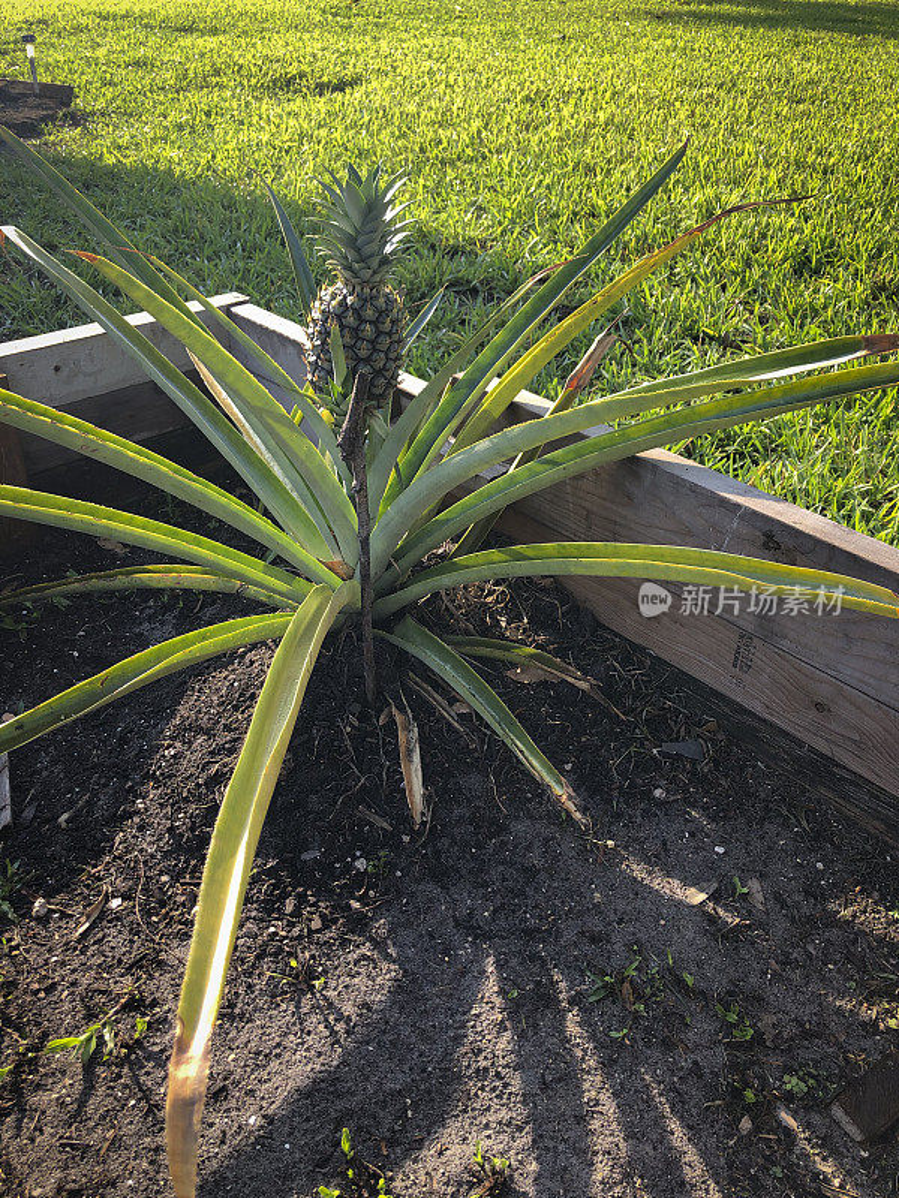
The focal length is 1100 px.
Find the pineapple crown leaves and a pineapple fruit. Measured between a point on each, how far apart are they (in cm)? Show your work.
Pineapple crown leaves: pixel (361, 225), depth ≈ 103.9 cm
Pineapple fruit: pixel (360, 286), depth ≈ 103.6 cm
Gap in the image plane ≈ 5.9 cm
Depth gap = 103.9 - 103.6 = 0.3 cm
Straight-line distance = sqrt(gap in the image plane^2 + depth gap^2) = sqrt(5.9^2 + 0.3^2) = 5.9 cm
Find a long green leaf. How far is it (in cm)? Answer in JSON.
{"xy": [531, 319], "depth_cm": 131.0}
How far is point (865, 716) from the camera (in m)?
1.206
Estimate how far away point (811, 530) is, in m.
1.179
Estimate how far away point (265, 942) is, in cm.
115.8
